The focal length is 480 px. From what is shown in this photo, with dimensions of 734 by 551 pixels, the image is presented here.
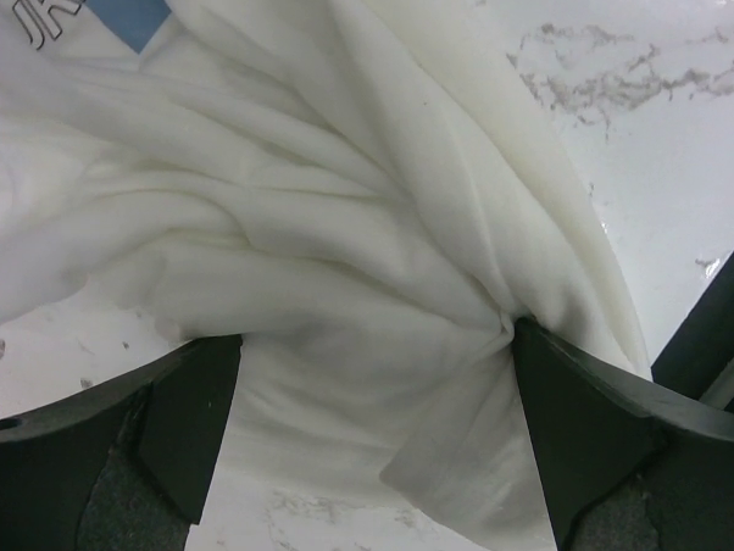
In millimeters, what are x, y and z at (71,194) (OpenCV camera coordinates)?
(-87, -24, 142)

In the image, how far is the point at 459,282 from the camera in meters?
0.138

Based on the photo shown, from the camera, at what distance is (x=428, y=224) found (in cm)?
13.3

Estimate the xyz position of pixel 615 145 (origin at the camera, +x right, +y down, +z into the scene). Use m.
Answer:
(0.065, -0.034, 0.123)

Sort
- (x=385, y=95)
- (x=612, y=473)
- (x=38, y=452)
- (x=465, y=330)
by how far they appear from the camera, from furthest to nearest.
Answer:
1. (x=465, y=330)
2. (x=385, y=95)
3. (x=612, y=473)
4. (x=38, y=452)

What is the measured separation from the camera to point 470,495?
0.161 meters

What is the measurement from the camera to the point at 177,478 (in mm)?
104

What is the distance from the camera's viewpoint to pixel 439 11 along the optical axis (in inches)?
4.41

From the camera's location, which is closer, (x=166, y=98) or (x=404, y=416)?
(x=166, y=98)

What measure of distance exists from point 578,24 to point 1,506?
140 millimetres

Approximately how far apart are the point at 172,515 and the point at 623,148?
0.139 metres

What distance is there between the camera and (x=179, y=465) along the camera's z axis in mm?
106

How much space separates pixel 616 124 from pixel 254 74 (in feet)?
0.311

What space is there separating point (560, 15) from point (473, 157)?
0.038 m

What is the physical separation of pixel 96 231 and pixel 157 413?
72 mm

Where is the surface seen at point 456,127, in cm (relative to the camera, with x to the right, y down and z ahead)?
(2.3, -3.8, 12.2)

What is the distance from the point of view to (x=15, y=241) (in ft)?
0.485

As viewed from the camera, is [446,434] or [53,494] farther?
[446,434]

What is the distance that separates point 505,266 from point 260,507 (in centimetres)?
14.7

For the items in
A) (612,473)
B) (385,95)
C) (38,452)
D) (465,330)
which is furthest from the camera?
(465,330)

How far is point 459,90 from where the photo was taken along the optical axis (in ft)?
0.393

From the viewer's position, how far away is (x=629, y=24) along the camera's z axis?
0.111 metres
